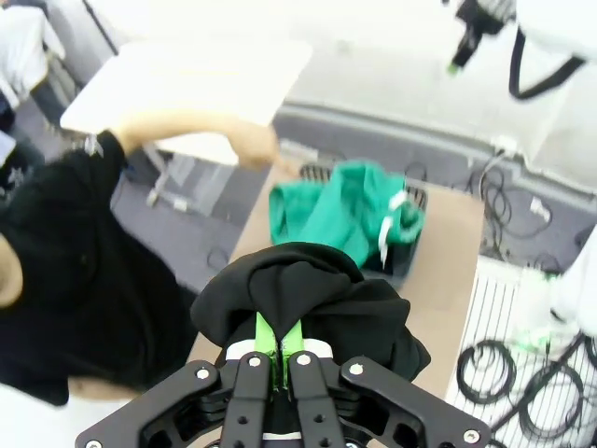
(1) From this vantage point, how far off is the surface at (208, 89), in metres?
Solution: around 1.202 metres
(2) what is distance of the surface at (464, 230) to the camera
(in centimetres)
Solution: around 77.8 centimetres
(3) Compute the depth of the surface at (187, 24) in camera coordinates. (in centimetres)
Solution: around 185.6 centimetres
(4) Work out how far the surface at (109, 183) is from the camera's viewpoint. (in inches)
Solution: around 25.3 inches
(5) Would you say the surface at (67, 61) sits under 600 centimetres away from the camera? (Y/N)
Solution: Y
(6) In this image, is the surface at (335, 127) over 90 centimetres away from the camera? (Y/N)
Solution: Y
